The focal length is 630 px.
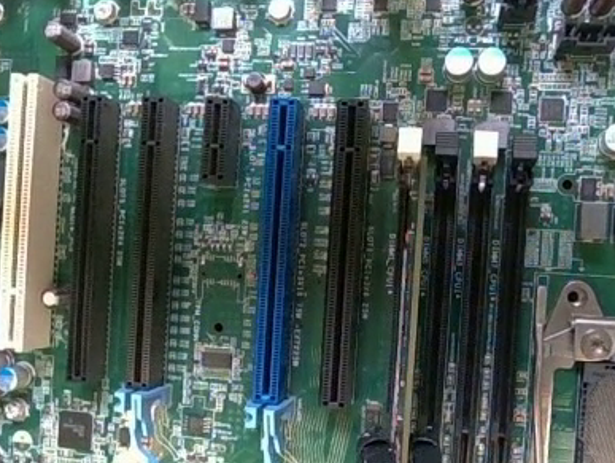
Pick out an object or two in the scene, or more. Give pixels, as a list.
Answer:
- ram [404,368]

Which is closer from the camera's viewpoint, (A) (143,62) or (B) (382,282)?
(B) (382,282)

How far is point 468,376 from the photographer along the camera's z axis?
0.581ft

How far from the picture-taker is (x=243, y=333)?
19.6 cm

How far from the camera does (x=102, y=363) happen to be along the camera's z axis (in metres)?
0.202

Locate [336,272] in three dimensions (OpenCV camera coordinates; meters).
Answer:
(0.009, 0.012, 0.186)

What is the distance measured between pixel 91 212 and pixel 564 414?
0.511 feet

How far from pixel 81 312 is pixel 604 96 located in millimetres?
170

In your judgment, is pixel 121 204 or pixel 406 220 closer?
pixel 406 220

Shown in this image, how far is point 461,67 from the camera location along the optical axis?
17.9 centimetres

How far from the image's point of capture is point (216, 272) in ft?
0.654

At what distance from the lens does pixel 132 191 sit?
0.207 meters

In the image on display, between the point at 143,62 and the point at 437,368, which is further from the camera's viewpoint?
the point at 143,62

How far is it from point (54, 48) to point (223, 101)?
0.213 feet

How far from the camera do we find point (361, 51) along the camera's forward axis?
0.194 m

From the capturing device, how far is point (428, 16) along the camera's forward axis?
0.191 metres

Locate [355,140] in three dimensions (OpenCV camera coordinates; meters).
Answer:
(0.014, -0.026, 0.186)
